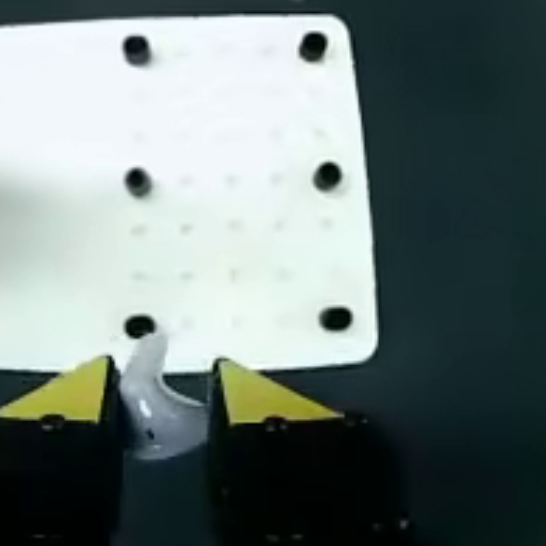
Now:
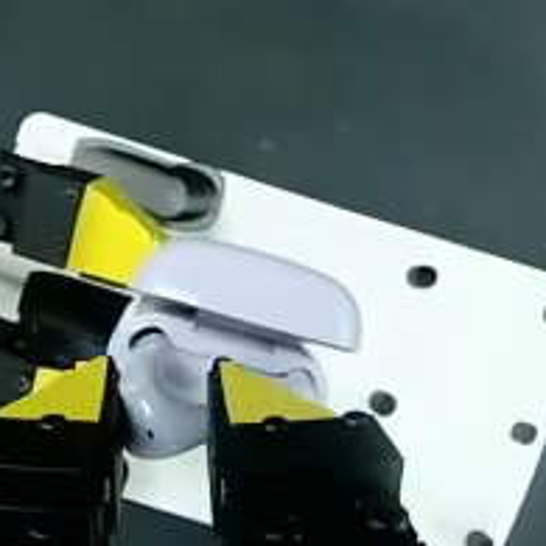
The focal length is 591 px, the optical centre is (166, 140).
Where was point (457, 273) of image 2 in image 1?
[176, 37]
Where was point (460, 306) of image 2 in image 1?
[193, 68]
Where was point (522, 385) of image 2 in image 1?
[297, 125]
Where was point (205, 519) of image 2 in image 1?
[7, 363]
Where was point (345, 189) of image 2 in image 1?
[50, 9]
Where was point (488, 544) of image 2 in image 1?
[348, 318]
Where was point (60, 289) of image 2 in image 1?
out of view
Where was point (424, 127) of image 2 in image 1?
out of view
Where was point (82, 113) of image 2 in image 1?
out of view
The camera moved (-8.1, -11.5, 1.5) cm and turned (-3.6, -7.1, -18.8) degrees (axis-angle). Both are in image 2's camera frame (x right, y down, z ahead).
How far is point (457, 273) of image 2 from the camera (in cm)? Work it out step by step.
In image 1: (176, 37)
Lens distortion: too large to triangulate
Depth by eye ≈ 24.9 cm
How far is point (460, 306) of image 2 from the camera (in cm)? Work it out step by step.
In image 1: (193, 68)
Lens distortion: too large to triangulate
Depth by eye ≈ 24.5 cm
